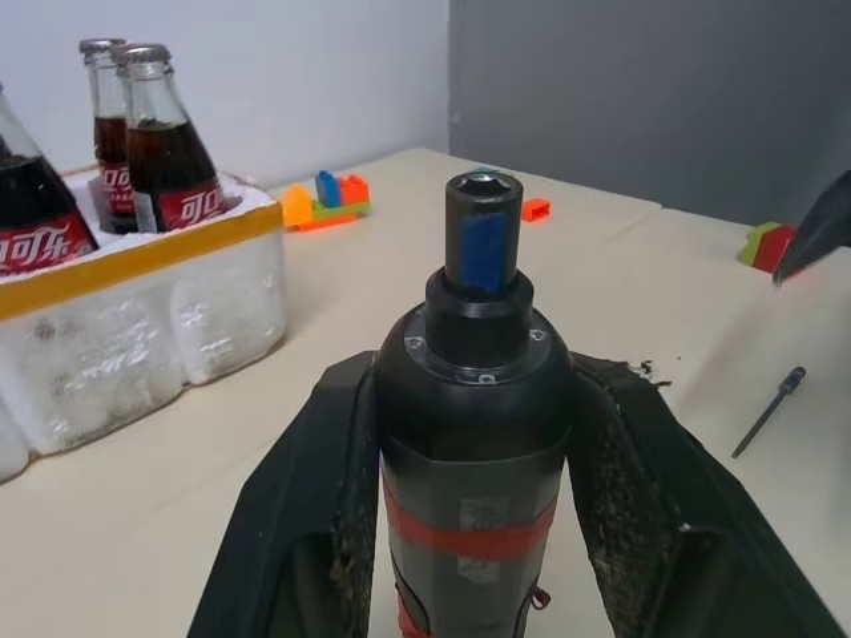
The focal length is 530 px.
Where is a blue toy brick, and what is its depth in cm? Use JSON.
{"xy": [329, 193], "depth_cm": 53.6}
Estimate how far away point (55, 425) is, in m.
0.259
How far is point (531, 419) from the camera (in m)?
0.076
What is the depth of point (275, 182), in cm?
68.0
